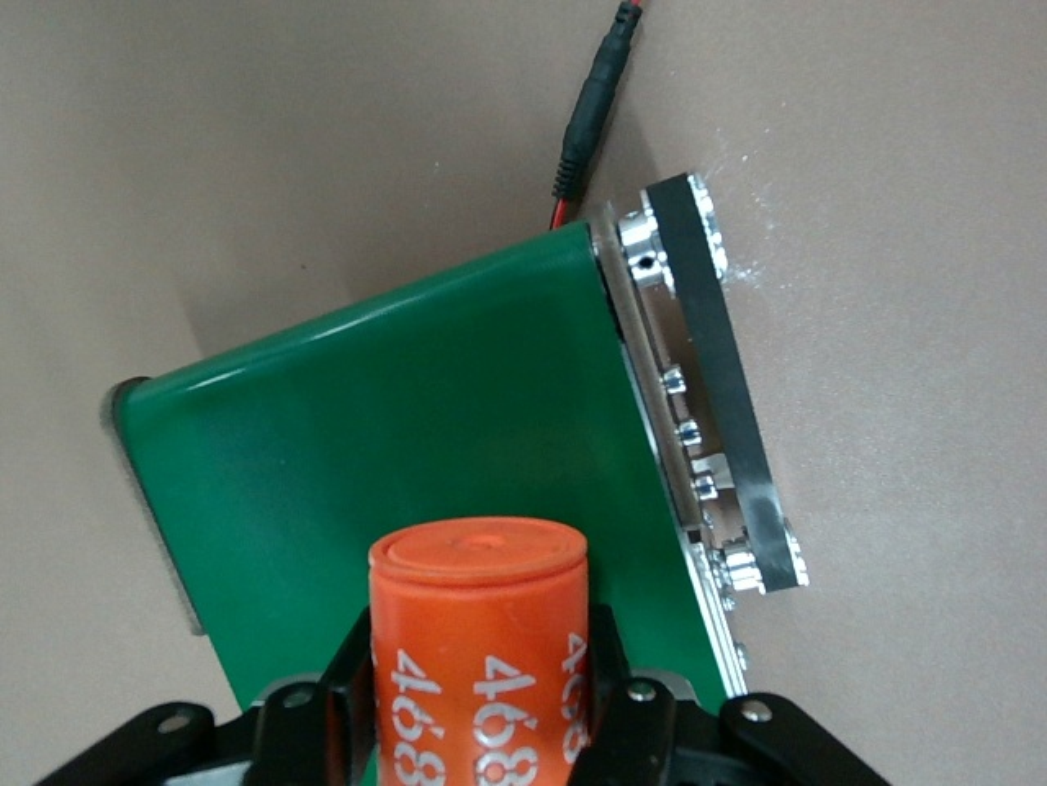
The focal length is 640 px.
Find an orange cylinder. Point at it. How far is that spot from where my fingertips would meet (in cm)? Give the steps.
Where the fingertips would meet: at (489, 640), depth: about 16.4 cm
Orange cylinder: at (478, 598), depth: about 11.4 cm
Ahead = object depth - fingertip depth = 11.4 - 16.4 = -5.0 cm
Right of the fingertips: about 0.1 cm
Down from the fingertips: about -2.7 cm
Total distance = sqrt(ahead^2 + right^2 + down^2) = sqrt((-5.0)^2 + 0.1^2 + (-2.7)^2) = 5.7 cm
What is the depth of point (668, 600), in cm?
16.4
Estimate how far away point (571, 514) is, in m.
0.17
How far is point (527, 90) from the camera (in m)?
0.21
